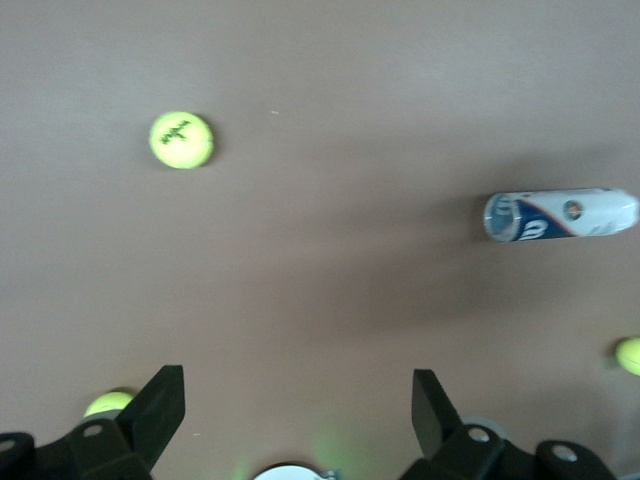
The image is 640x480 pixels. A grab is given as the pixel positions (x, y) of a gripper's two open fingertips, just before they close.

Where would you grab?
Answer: [[171, 104], [195, 174]]

